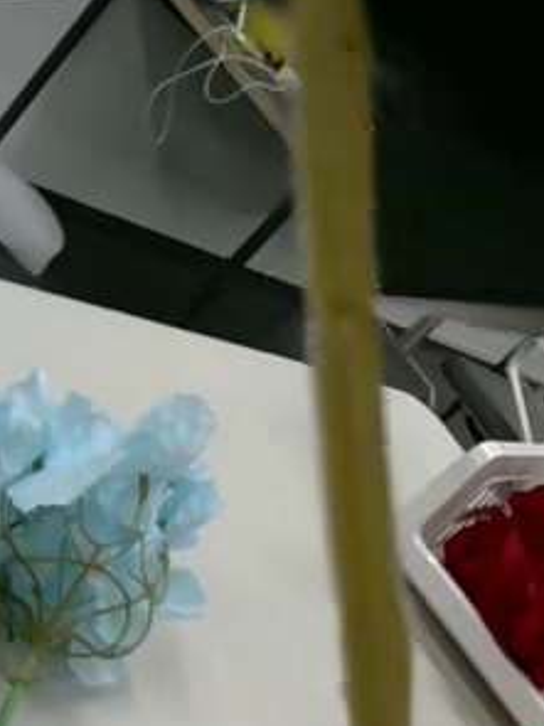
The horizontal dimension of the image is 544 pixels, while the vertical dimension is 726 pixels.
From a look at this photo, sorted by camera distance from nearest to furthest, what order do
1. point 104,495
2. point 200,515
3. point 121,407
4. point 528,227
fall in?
point 528,227 < point 104,495 < point 200,515 < point 121,407

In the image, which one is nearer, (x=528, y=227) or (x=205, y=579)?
(x=528, y=227)

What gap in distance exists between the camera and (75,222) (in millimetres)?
2794

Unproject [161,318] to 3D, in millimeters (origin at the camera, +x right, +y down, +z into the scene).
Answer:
(-297, -117, 2711)

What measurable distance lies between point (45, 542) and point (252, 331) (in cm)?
283.2

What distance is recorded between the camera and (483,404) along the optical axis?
2659mm

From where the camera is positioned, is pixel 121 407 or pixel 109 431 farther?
pixel 121 407

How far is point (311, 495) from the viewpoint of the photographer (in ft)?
2.361

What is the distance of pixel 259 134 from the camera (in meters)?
2.969

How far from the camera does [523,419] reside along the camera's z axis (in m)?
2.655

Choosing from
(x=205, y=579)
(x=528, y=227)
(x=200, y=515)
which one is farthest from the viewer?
(x=205, y=579)

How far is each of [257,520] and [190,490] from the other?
0.802ft

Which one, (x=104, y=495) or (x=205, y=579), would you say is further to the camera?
(x=205, y=579)

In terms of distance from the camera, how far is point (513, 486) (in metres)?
0.795

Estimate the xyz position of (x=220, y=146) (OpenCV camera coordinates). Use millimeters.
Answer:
(-145, -630, 2925)

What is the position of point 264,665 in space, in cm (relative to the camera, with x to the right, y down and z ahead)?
(-0.4, 16.5, 51.7)

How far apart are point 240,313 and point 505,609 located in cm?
259.9

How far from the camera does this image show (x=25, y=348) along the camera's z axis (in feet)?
1.958

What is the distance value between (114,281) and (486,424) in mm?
1082

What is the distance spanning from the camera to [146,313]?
8.789 feet

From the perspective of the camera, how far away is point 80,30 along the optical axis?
7.778ft

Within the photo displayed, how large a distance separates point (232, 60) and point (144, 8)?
40.8cm

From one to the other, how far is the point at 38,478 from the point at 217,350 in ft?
1.539
